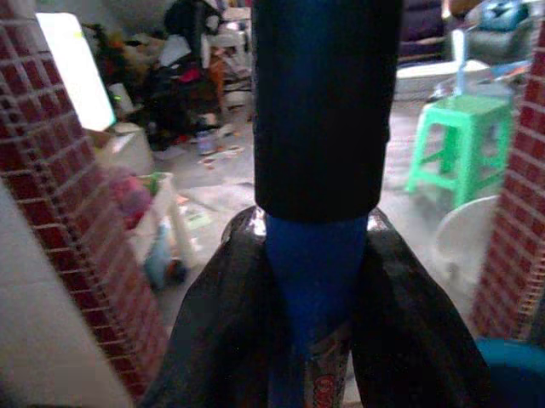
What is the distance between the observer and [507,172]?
744 millimetres

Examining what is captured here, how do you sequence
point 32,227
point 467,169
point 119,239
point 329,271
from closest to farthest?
point 329,271 < point 32,227 < point 119,239 < point 467,169

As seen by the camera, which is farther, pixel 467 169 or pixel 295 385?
pixel 467 169

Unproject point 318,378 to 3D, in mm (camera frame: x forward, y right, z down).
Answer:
(79, 10, 41)

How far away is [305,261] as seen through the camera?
2.50 inches

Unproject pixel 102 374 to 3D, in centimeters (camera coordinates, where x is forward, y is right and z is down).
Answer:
(74.0, -36.6, 37.3)

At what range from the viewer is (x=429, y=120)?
1.414 m

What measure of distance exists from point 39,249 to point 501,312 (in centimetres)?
98.1

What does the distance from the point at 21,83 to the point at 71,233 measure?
0.777 feet

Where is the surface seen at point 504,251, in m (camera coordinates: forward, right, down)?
(0.779, 0.518, 0.115)

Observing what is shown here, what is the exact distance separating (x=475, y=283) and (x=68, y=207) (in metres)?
1.063

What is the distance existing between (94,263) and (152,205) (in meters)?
0.416

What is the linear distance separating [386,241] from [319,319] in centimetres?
2.1

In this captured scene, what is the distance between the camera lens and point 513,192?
72.7 cm

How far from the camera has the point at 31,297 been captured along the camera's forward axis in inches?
25.32

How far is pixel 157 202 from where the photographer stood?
106.1 cm

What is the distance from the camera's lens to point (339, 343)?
0.252 feet

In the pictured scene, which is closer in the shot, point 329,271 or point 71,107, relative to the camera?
point 329,271

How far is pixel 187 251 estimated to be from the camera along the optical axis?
129.3cm

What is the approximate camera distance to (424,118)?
1433mm

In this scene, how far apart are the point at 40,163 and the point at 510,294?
37.73 inches

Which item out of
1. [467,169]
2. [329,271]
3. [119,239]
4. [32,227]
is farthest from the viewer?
[467,169]

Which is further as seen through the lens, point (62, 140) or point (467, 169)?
point (467, 169)
